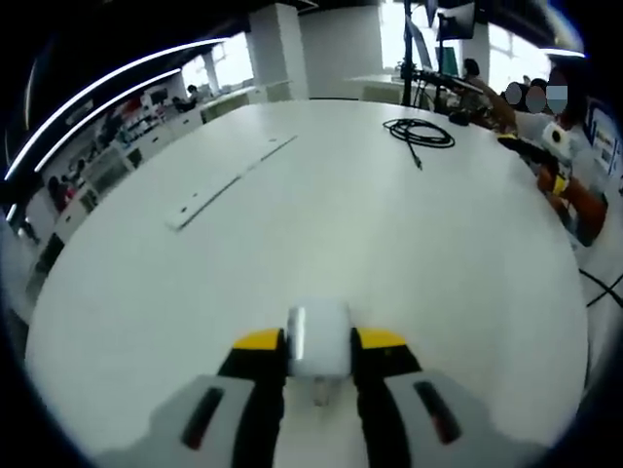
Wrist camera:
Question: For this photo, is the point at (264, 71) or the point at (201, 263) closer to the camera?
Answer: The point at (201, 263).

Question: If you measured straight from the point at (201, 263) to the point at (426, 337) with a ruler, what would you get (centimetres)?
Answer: ~21.6 cm.

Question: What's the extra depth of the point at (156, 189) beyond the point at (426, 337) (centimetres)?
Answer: ~23.0 cm.

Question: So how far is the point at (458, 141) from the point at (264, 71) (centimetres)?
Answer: ~448.0 cm.

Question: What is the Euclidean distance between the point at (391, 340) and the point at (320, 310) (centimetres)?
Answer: ~4.0 cm.

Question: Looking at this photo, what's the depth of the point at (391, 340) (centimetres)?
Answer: ~8.1 cm.

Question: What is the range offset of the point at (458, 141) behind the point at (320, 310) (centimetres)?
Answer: ~24.8 cm.

